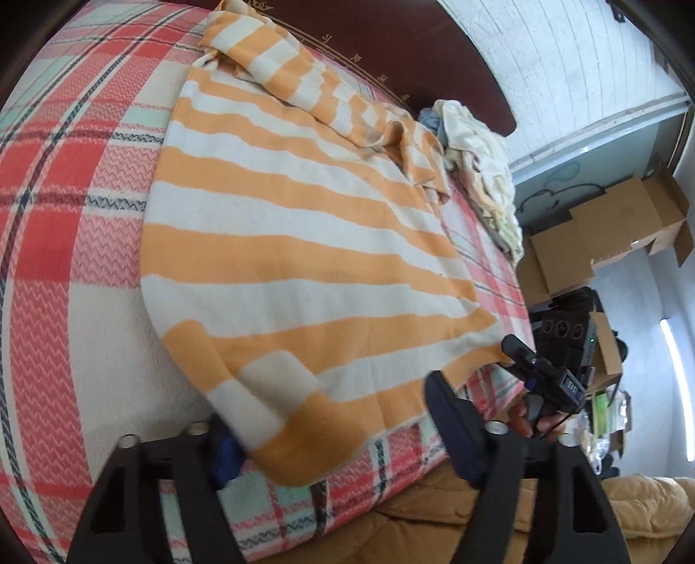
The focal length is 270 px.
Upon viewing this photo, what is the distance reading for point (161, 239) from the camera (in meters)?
0.093

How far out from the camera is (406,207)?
0.258 m

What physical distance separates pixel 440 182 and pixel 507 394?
0.324 metres

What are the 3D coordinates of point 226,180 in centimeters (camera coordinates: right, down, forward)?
(-6.7, -6.9, 12.5)

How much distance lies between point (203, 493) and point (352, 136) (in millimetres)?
290

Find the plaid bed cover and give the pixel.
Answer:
[65,216]

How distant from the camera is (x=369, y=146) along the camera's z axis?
25.0 centimetres

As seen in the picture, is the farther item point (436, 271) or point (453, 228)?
point (453, 228)

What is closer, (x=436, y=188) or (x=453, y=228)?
(x=436, y=188)

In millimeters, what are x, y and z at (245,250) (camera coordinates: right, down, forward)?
(-50, -27, 122)

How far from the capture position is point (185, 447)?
0.206 feet

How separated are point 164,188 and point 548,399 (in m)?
0.373

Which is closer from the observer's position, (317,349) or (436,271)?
(317,349)

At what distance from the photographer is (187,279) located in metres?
0.098

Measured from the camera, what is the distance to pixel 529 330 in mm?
580

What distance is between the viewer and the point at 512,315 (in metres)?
0.491

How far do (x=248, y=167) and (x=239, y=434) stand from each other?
0.142 m

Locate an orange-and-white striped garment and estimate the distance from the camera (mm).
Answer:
(303,242), 150 mm

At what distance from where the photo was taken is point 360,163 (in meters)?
0.222
